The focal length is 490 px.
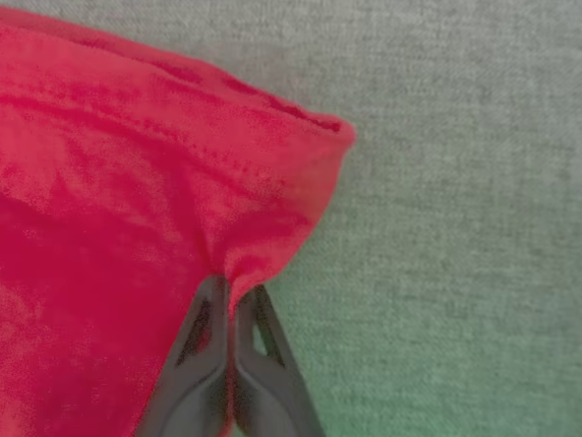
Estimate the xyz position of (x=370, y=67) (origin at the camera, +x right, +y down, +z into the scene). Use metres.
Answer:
(0.017, -0.034, 0.114)

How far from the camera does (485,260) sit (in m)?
0.106

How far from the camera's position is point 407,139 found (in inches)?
4.36

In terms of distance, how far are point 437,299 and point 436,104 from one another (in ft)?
0.138

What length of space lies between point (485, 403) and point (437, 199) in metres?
0.043

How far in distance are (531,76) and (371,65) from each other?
0.033 m

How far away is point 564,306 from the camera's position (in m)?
0.104

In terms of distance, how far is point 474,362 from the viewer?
0.103m

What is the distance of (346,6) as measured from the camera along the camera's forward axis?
0.117 metres

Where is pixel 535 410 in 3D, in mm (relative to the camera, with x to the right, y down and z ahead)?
(49, 39, 101)

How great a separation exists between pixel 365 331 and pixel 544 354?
3.5 centimetres

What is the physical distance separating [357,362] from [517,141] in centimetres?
5.7

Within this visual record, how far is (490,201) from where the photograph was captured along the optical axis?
0.108 meters

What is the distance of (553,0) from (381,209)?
0.059 metres

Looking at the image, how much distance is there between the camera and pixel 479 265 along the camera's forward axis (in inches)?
4.16

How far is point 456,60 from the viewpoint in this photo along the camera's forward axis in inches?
4.46

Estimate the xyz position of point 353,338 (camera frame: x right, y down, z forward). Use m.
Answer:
(0.013, 0.025, 0.103)

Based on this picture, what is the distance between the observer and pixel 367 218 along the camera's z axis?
10.7 centimetres
